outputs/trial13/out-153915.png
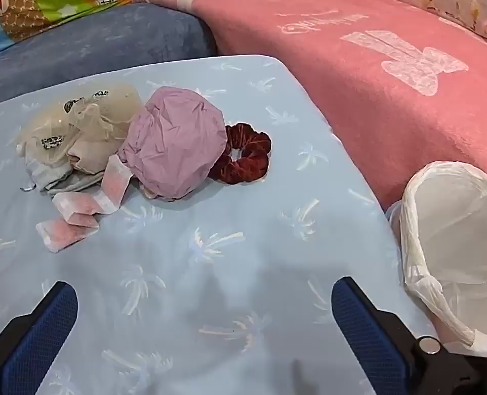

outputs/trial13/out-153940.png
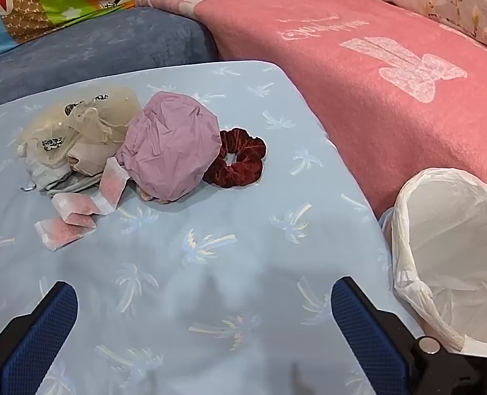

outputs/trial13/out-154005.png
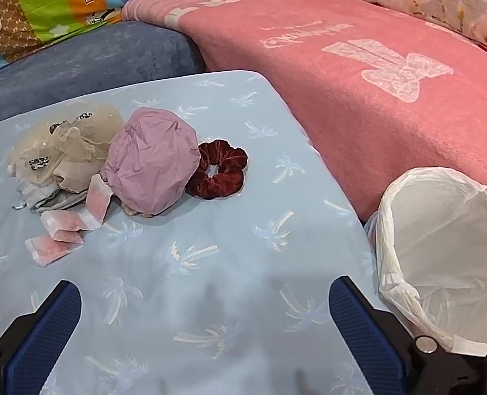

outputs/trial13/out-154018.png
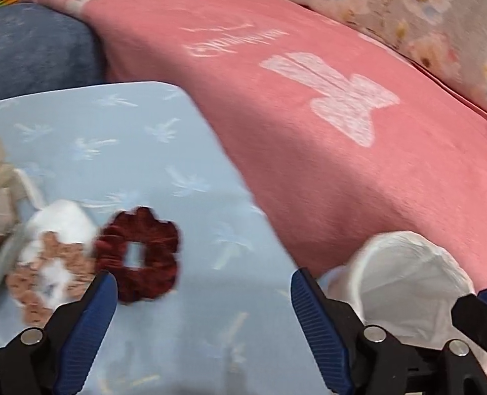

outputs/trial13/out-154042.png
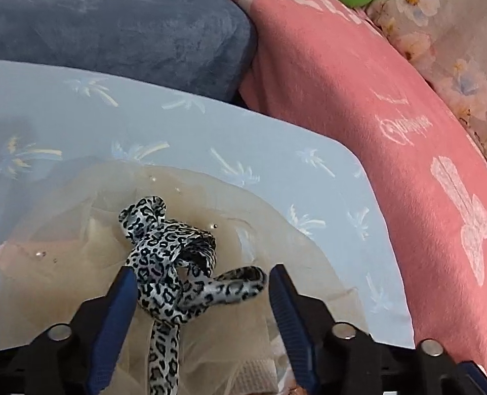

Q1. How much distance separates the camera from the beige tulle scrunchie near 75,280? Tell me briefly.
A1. Around 165 millimeters.

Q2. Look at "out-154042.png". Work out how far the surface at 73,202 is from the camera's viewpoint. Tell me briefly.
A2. Roughly 195 millimeters.

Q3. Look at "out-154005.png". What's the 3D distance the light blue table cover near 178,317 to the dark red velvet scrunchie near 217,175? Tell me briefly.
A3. Roughly 161 millimeters in a straight line.

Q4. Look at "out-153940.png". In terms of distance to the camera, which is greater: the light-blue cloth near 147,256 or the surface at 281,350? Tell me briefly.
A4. The light-blue cloth near 147,256 is the more distant one.

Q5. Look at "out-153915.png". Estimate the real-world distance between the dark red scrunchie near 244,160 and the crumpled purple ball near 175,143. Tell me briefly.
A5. 83 millimeters

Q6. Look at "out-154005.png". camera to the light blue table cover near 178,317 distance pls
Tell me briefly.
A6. Estimated at 253 millimeters.

